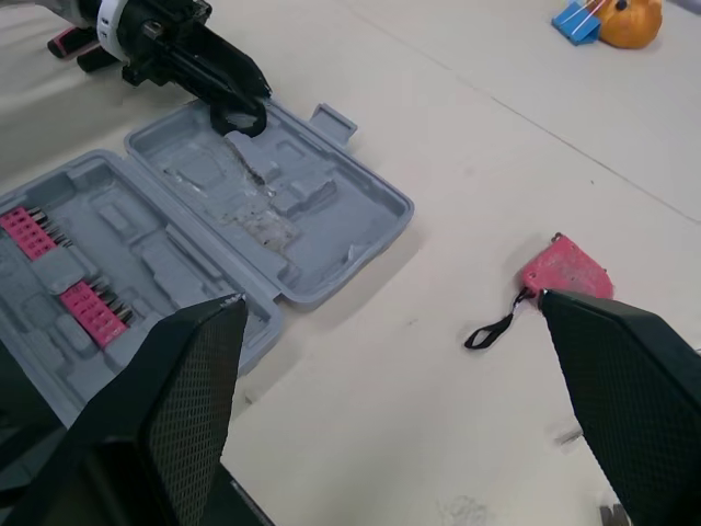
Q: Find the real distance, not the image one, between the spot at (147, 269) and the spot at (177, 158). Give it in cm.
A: I get 10.7 centimeters.
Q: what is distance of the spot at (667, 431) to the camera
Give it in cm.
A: 6.3 centimeters, roughly.
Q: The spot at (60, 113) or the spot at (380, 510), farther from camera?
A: It's the spot at (60, 113).
